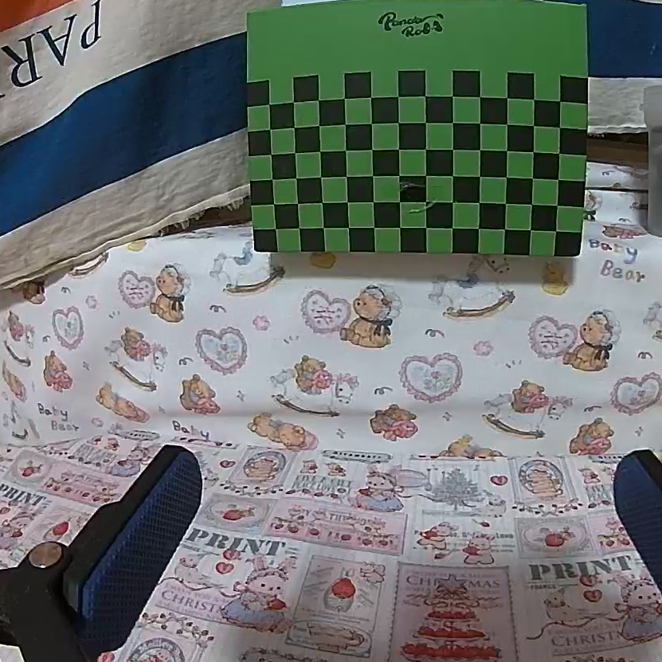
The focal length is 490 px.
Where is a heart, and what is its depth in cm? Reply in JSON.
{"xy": [430, 379], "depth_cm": 28.6}
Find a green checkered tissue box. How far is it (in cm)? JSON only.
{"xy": [421, 123], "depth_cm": 22.4}
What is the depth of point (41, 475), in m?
0.26
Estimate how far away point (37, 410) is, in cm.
31.8
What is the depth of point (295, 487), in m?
0.27
